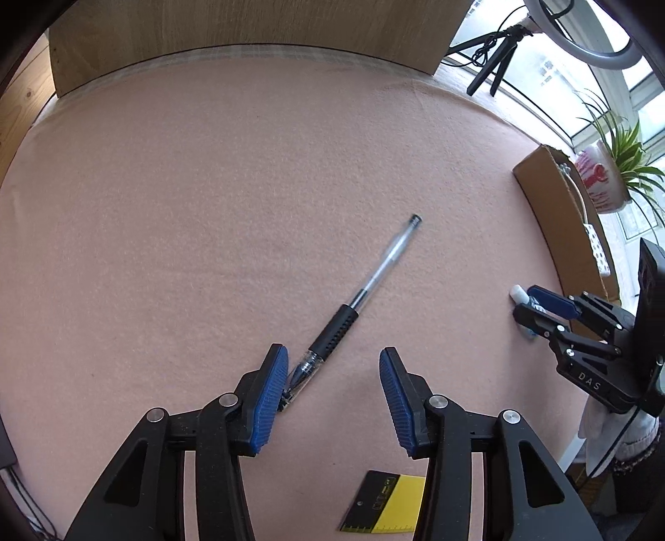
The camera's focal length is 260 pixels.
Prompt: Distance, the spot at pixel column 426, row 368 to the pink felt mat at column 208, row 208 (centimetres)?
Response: A string stretched from the spot at pixel column 426, row 368 to the pink felt mat at column 208, row 208 would measure 17 cm.

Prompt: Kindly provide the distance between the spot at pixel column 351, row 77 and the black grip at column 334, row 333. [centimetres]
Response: Measured point to point, the spot at pixel column 351, row 77 and the black grip at column 334, row 333 are 26 cm apart.

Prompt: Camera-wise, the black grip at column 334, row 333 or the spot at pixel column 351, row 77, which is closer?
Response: In the depth comparison of the black grip at column 334, row 333 and the spot at pixel column 351, row 77, the closer one is the black grip at column 334, row 333.

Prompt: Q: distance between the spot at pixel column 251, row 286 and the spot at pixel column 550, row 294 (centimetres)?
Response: The segment joining the spot at pixel column 251, row 286 and the spot at pixel column 550, row 294 has a length of 25 cm.

